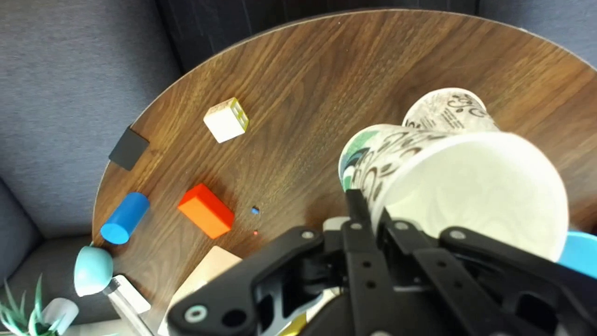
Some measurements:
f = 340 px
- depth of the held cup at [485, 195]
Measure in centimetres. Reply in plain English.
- The camera is separated from the held cup at [485, 195] by 18.7 centimetres.
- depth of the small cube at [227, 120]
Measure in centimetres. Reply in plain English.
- The camera is separated from the small cube at [227, 120] by 33.2 centimetres.
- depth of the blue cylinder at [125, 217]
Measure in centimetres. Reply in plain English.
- The camera is separated from the blue cylinder at [125, 217] by 38.0 centimetres.
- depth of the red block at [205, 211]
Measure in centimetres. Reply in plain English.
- The camera is separated from the red block at [205, 211] by 38.9 centimetres.
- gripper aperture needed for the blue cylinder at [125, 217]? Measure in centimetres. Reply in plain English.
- The blue cylinder at [125, 217] is approximately 3.0 centimetres in width.
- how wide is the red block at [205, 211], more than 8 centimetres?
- No
